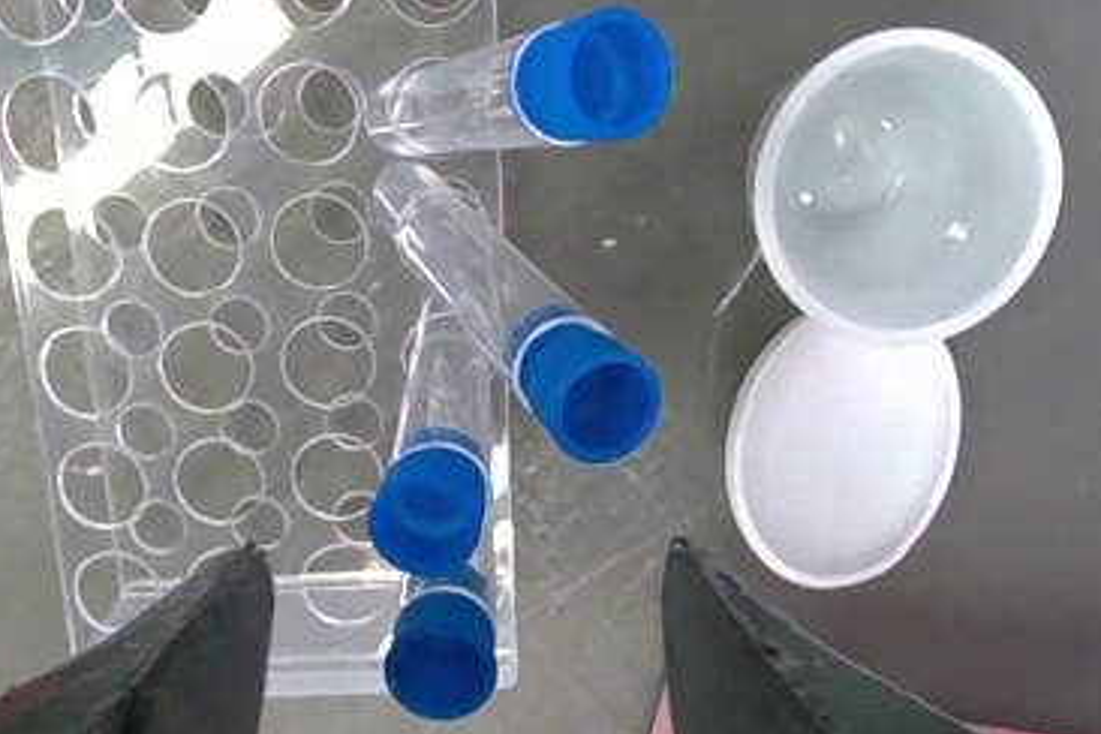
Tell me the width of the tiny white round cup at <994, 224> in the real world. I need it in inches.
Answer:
1.8 inches
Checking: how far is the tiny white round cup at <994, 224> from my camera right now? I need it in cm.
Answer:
17.8 centimetres
